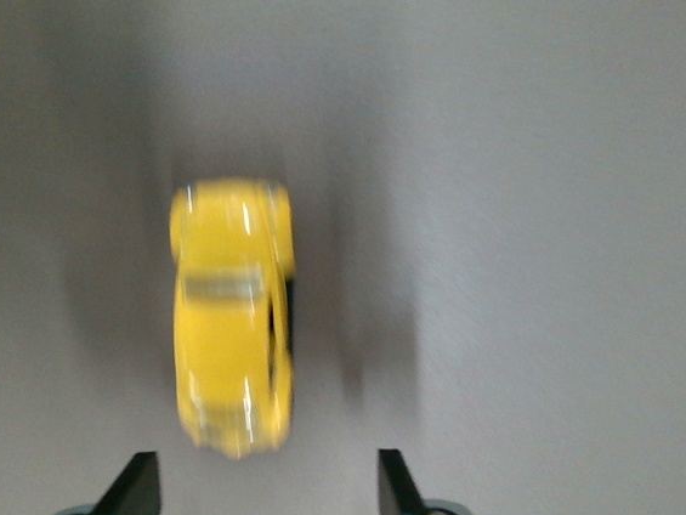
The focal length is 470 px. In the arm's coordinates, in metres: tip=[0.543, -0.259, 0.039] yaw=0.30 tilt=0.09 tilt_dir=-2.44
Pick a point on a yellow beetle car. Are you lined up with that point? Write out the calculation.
Yellow beetle car: pixel (231, 224)
Spot straight below the gripper: (281, 419)
Offset right in the image ≈ -0.011 m
Offset up in the image ≈ 0.083 m
Image right, in the arm's axes = (cos(yaw), sin(yaw)) = (cos(0.30), sin(0.30)) = (0.955, 0.296)
Image up, in the arm's axes = (-sin(yaw), cos(yaw)) = (-0.296, 0.955)
Move = offset right × image right + offset up × image up = -0.011 × (0.955, 0.296) + 0.083 × (-0.296, 0.955) = (-0.035, 0.076) m
Target = tip + move = (0.543, -0.259) + (-0.035, 0.076) = (0.508, -0.183) m
Distance to move = √((-0.035)² + 0.076²) = 0.084 m
Lined up (within 0.02 m)? 0.084 ≥ 0.02, so no
